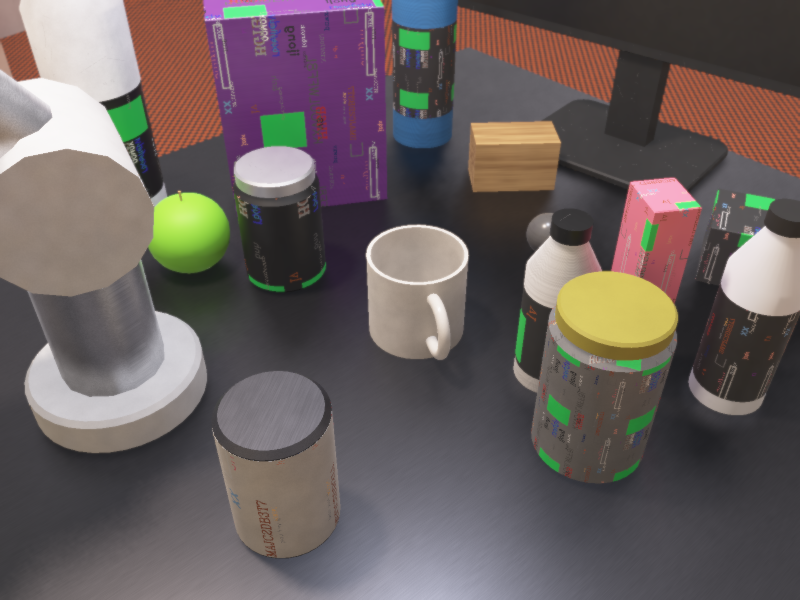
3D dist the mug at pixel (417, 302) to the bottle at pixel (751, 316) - 250 mm
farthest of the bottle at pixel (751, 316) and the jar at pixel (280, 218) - the jar
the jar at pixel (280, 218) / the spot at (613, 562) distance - 388 mm
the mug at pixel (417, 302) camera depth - 626 mm
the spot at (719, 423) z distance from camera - 608 mm
